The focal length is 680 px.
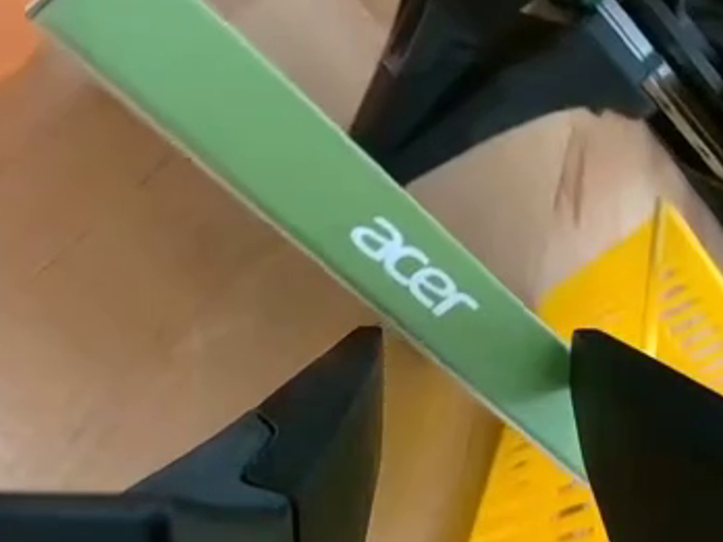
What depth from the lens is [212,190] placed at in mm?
166

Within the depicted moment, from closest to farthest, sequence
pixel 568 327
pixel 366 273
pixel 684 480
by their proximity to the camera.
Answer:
pixel 684 480, pixel 366 273, pixel 568 327

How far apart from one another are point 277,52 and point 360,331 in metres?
0.128

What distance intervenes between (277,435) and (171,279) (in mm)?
86

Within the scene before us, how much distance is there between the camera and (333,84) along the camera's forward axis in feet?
0.712

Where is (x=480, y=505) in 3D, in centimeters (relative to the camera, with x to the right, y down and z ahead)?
(3.3, 6.4, 18.6)

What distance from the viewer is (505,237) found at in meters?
0.253

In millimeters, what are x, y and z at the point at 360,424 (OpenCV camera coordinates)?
(0, 19, 84)

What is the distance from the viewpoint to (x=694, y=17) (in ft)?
0.487

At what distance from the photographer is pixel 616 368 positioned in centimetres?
8.7

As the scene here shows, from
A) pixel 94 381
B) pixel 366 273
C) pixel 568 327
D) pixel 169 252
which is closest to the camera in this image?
pixel 366 273

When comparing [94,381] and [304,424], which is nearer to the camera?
[304,424]

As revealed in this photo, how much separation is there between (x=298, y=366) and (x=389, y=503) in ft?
0.131

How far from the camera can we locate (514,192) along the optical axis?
0.898 ft

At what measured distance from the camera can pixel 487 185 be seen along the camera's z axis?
26.1 centimetres

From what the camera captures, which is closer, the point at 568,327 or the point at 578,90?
the point at 578,90

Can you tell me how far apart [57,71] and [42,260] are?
4.6cm

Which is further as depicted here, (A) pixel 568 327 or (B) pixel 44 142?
(A) pixel 568 327

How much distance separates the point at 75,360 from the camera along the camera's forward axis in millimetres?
128

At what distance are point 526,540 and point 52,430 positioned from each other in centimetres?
10.1

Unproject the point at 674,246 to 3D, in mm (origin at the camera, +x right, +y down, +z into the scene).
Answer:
(105, -8, 220)

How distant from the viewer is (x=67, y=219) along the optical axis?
0.137 m

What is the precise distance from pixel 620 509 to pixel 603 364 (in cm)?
1.8
